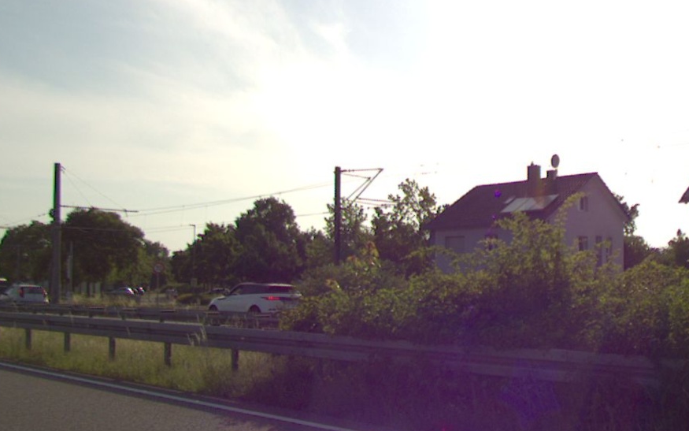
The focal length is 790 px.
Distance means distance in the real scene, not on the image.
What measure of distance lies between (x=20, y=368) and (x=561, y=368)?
1058cm

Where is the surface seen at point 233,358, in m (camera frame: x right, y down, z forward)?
(-1.78, 2.31, 13.28)

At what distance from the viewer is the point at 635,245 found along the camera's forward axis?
240 ft

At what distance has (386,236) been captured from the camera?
3116 inches

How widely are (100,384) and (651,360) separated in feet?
27.5

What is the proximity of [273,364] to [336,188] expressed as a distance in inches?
1013

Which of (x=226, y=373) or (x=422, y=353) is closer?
(x=422, y=353)

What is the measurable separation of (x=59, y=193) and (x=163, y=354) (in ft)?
165

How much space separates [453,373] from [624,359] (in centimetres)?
192

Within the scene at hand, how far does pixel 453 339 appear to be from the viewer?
301 inches

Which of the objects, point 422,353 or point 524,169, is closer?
point 422,353

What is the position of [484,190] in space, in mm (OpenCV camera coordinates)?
(10869, -1926, 59791)

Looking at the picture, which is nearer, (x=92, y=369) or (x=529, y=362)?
(x=529, y=362)

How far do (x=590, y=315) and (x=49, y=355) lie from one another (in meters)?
12.1

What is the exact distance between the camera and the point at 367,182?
1528 inches

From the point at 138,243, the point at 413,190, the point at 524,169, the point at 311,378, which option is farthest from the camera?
the point at 138,243

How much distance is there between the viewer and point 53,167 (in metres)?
60.4

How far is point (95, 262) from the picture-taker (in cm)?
7997

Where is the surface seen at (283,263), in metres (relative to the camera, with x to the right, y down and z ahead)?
(-5.19, 4.18, 71.22)

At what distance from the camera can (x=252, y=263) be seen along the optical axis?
227ft

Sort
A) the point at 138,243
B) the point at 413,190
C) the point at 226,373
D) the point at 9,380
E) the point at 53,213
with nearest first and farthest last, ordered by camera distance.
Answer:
the point at 226,373
the point at 9,380
the point at 53,213
the point at 413,190
the point at 138,243

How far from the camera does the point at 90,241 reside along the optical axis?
81.5 m

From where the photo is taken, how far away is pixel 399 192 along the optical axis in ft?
248
